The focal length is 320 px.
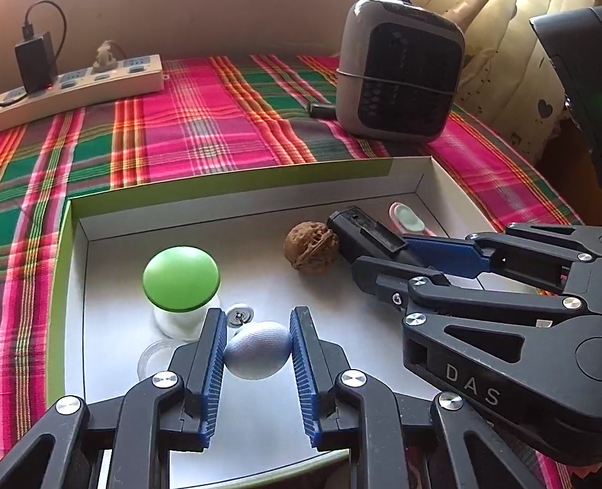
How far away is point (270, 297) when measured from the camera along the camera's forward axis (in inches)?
6.43

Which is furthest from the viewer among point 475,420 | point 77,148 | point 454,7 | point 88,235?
point 454,7

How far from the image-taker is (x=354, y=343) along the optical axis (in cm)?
15.5

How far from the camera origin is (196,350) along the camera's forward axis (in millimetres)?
90

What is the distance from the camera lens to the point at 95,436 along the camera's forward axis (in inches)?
2.19

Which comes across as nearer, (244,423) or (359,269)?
(244,423)

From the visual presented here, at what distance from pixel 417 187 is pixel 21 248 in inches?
11.32

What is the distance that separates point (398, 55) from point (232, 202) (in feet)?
0.607

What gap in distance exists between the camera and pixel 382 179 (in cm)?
21.7

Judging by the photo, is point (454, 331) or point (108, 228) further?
point (108, 228)

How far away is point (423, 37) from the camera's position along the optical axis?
216mm

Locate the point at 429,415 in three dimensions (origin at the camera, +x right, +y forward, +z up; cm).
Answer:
(3.4, 7.0, -4.4)

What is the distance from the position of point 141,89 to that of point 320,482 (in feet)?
1.230

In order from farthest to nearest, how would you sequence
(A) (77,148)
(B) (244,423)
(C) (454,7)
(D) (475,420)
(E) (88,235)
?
1. (C) (454,7)
2. (A) (77,148)
3. (E) (88,235)
4. (B) (244,423)
5. (D) (475,420)

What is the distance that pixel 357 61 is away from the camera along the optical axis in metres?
0.232

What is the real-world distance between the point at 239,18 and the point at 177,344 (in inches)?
18.95

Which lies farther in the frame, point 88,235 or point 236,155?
point 236,155

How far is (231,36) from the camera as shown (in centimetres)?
42.3

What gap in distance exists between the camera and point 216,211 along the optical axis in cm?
18.4

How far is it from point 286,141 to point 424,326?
0.696 ft

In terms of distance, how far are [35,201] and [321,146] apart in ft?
0.774

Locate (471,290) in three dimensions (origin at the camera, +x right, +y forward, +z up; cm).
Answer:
(6.1, 10.2, -1.6)

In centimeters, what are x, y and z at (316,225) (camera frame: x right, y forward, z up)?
(0.8, 17.1, 1.0)
